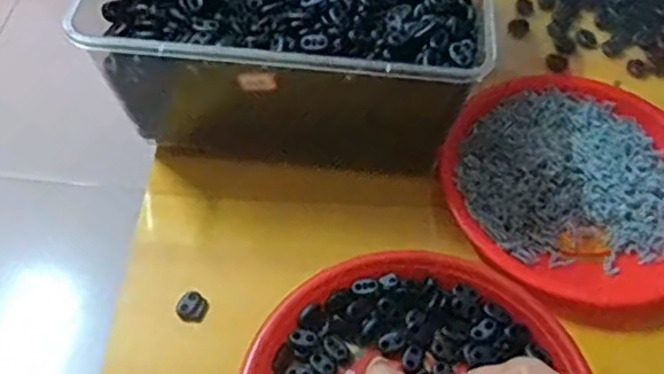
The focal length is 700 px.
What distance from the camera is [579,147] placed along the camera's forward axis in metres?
0.60

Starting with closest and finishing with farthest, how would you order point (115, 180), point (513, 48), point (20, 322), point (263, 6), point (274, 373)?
point (274, 373), point (263, 6), point (513, 48), point (20, 322), point (115, 180)

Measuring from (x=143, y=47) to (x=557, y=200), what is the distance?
1.128 feet

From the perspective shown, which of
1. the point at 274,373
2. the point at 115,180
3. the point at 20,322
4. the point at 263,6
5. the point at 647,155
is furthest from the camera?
the point at 115,180

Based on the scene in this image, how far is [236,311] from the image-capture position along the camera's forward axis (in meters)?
0.52

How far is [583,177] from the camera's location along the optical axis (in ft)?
1.91

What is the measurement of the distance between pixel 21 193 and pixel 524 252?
103.8cm

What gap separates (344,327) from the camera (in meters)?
0.50

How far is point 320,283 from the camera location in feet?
1.66

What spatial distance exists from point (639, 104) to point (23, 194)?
1.07 metres

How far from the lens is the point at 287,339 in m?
0.49

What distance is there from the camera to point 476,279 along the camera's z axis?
513 mm

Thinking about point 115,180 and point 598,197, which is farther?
point 115,180

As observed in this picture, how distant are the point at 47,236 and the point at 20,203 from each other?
0.08m

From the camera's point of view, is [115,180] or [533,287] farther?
[115,180]

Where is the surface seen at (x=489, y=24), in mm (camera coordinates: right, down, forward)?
(112, -116, 499)

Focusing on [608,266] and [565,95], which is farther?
[565,95]

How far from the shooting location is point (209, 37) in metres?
0.53

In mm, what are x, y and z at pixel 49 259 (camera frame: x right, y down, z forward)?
(-510, 132, 1265)

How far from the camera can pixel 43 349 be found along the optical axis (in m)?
1.14

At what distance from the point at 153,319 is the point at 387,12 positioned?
291mm

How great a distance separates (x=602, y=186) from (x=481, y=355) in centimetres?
19.3

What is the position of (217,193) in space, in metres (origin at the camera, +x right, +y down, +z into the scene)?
(-0.096, 0.005, 0.584)
